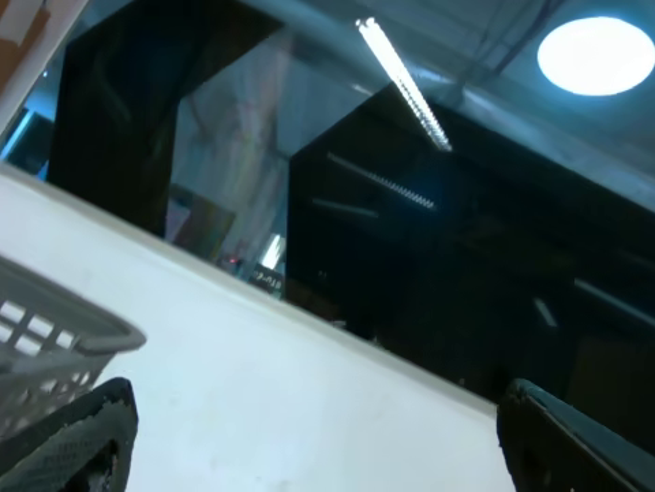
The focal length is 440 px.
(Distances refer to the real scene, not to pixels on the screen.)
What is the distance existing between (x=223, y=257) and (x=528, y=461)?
0.694 m

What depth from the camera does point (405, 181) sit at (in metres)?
0.880

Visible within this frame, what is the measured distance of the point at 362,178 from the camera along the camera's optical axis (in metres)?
0.860

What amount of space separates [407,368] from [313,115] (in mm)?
504

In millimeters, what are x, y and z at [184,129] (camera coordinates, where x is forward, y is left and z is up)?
(794, 259, 211)

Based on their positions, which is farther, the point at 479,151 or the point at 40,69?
the point at 479,151

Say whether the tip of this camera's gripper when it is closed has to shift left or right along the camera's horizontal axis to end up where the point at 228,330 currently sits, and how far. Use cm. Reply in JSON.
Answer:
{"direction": "left", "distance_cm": 13.6}

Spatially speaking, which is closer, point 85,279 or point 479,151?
point 85,279

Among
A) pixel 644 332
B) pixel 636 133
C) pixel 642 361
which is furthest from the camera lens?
pixel 636 133

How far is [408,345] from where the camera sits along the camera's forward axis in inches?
30.56

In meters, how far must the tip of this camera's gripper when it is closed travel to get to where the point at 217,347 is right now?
0.552

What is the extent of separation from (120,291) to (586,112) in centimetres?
101.3

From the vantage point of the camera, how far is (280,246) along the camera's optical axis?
778 millimetres

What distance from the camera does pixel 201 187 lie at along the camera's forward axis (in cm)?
77.5

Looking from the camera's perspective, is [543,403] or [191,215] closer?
[543,403]

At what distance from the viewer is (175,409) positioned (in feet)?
1.969

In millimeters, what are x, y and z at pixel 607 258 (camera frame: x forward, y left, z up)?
(933, -583, -27)

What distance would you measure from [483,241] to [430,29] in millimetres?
473

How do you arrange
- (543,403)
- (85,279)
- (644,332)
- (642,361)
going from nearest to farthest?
(543,403), (85,279), (642,361), (644,332)

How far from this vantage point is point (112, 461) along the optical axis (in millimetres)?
87

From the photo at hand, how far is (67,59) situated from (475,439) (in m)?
0.919

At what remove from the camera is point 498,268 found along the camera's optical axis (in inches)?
34.28

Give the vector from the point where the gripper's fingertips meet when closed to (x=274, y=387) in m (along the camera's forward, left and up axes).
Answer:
(0.526, 0.071, -0.165)

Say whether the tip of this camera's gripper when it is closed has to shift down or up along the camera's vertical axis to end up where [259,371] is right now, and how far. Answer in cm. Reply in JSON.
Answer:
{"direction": "down", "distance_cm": 14.2}

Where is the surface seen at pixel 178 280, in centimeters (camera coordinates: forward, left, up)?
(61.8, 21.1, -4.9)

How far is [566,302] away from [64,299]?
34.02 inches

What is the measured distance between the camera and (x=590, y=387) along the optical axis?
78.1 centimetres
